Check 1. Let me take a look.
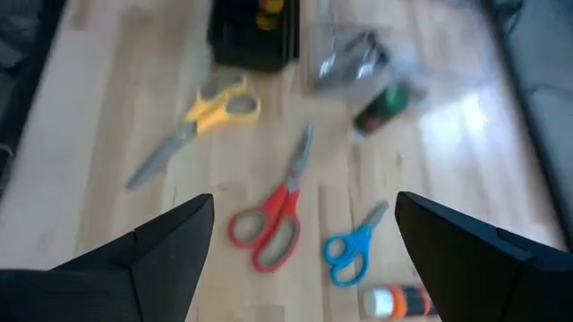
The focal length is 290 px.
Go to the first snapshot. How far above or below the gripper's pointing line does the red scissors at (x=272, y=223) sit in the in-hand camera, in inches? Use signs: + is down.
+5.0
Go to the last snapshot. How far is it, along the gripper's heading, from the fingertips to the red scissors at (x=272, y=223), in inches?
7.2
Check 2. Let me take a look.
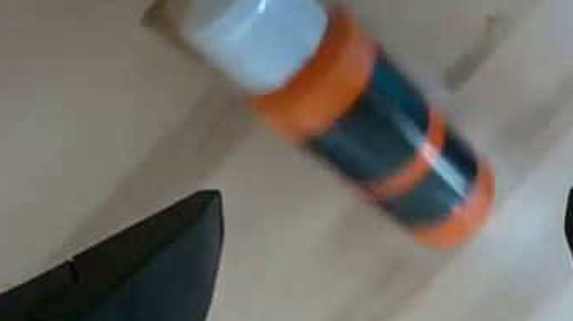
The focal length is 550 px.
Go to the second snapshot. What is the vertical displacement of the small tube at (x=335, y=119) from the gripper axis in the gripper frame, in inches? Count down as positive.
-0.4
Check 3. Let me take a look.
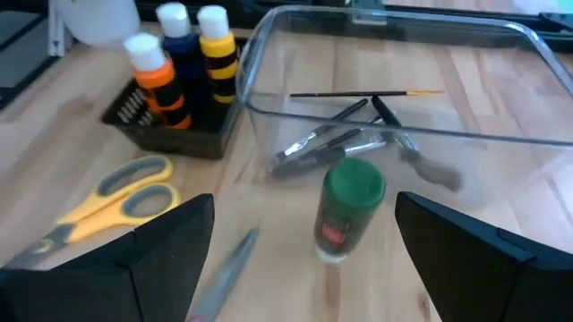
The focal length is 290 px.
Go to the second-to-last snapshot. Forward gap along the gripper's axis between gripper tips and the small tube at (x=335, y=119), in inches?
1.1
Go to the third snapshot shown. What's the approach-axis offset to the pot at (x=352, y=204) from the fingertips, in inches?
1.4
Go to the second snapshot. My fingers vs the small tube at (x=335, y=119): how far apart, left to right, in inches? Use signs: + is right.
-0.6
